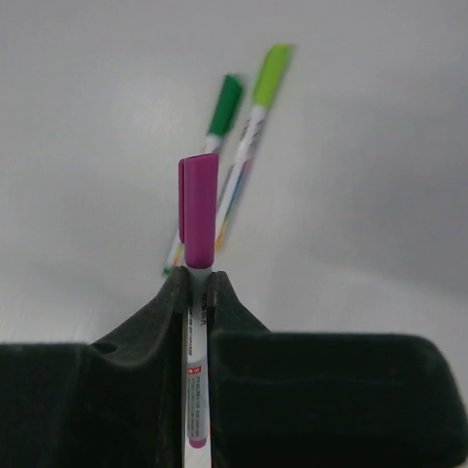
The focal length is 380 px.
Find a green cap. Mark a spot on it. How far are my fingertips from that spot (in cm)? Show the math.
Where the fingertips would meet: at (210, 274), depth ≈ 14.9 cm
Green cap: at (277, 58), depth ≈ 24.6 cm
Forward = object depth - fingertip depth = 24.6 - 14.9 = 9.7 cm
Right of the fingertips ≈ 4.1 cm
Down from the fingertips ≈ -12.8 cm
Distance = √(forward² + right² + down²) = √(9.7² + 4.1² + (-12.8)²) = 16.6 cm
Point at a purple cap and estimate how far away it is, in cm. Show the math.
Pixel: (197, 170)
Edge pixels: (198, 156), (198, 268)
Size in pixels = 268 - 156 = 112 px
Real size ≈ 3.9 cm
Distance from the camera = focal length × real size / size in pixels = 380 × 3.9 / 112 = 13.2 cm
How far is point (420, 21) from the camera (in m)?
0.234
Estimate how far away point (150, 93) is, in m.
0.273
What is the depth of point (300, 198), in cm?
24.8
